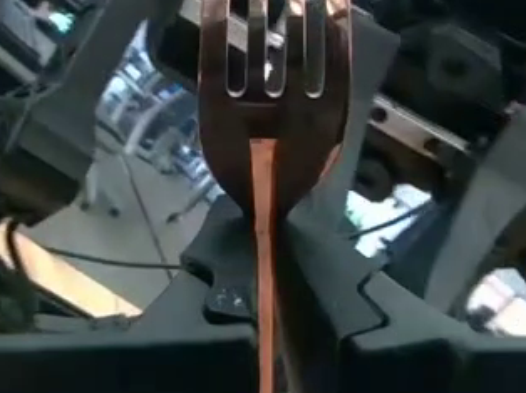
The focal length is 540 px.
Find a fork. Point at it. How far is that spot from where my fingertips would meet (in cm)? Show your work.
Where the fingertips would meet: at (264, 230), depth ≈ 11.0 cm
Fork: at (270, 112), depth ≈ 9.0 cm
Ahead = object depth - fingertip depth = 9.0 - 11.0 = -2.0 cm
Right of the fingertips ≈ -0.1 cm
Down from the fingertips ≈ -2.3 cm
Total distance = √(ahead² + right² + down²) = √((-2.0)² + (-0.1)² + (-2.3)²) = 3.0 cm
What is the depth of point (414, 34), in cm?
17.9
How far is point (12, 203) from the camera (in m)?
0.39
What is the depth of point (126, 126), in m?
3.69
